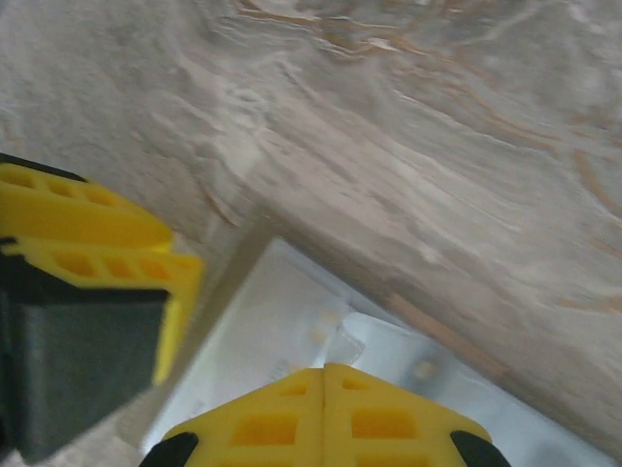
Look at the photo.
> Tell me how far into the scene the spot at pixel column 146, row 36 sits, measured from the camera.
About 17.2 cm
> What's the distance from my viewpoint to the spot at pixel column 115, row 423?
About 16.3 cm
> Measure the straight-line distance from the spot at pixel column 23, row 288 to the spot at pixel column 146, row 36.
About 12.7 cm
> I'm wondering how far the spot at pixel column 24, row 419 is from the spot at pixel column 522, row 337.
About 14.6 cm
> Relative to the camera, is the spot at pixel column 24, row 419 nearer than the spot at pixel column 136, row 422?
Yep
